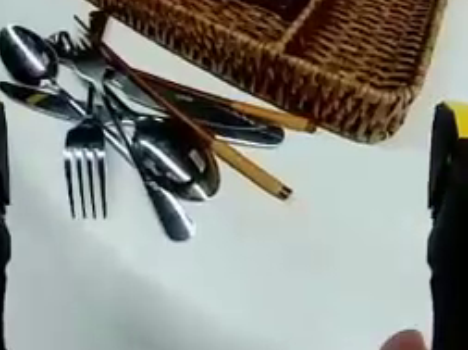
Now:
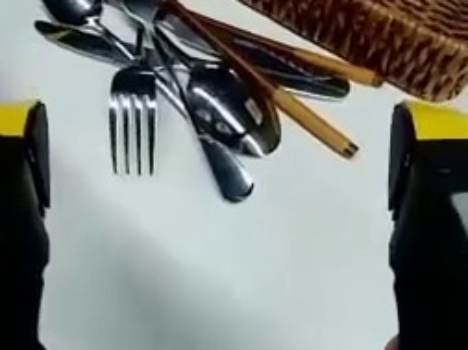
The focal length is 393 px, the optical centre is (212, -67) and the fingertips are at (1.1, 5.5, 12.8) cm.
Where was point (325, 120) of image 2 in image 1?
[260, 166]
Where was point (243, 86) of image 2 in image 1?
[184, 137]
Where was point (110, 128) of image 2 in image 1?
[66, 177]
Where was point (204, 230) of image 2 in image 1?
[152, 266]
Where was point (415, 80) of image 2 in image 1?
[347, 125]
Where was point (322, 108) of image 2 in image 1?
[257, 155]
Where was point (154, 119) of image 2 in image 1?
[104, 168]
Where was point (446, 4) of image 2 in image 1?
[384, 48]
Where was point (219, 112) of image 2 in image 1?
[163, 161]
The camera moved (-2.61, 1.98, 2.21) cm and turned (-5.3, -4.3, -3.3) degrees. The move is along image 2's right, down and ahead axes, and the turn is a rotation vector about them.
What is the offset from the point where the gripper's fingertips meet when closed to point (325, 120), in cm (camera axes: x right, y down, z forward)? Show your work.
Match in image 1: (260, 166)
Lens distortion: too large to triangulate
Depth ≈ 20.3 cm
Right of the camera ≈ 6.6 cm
Down from the camera ≈ 10.8 cm
Offset = (right, down, depth) - fingertips = (6.6, 10.8, 20.3) - (1.1, 5.5, 12.8) = (5.5, 5.3, 7.5) cm
Between the fingers? no
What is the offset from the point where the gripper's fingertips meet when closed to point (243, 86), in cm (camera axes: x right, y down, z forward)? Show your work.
Match in image 1: (184, 137)
Lens distortion: too large to triangulate
Depth ≈ 22.0 cm
Right of the camera ≈ 1.8 cm
Down from the camera ≈ 9.0 cm
Offset = (right, down, depth) - fingertips = (1.8, 9.0, 22.0) - (1.1, 5.5, 12.8) = (0.7, 3.5, 9.2) cm
Between the fingers? no
